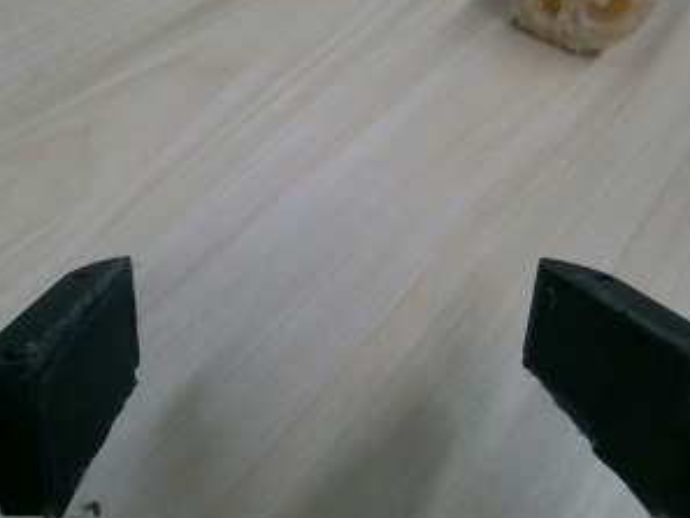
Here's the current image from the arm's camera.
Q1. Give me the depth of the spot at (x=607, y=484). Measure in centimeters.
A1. 12 cm

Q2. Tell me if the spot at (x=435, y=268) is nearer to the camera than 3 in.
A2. No

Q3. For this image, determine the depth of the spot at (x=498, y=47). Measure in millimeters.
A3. 194 mm

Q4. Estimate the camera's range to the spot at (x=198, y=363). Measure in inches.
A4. 5 in

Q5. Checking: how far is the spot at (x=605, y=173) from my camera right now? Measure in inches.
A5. 7 in

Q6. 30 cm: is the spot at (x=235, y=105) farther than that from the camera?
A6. No

